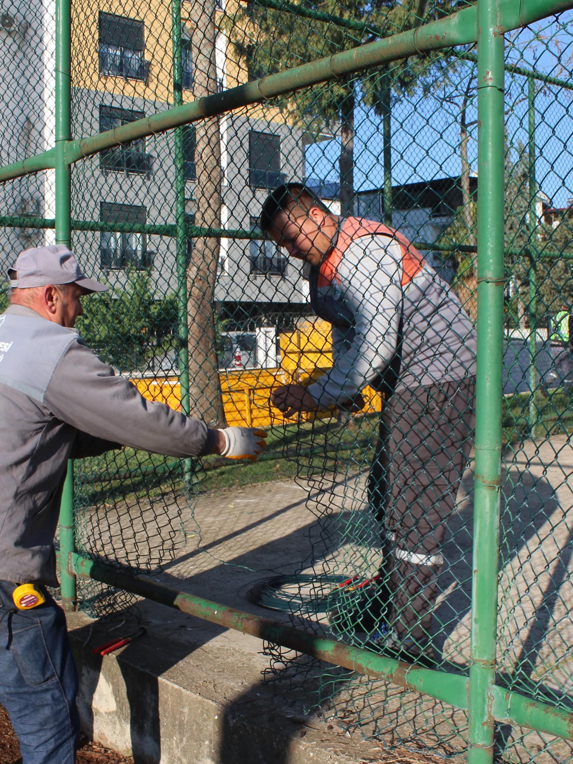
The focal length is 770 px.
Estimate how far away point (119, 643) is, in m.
2.898
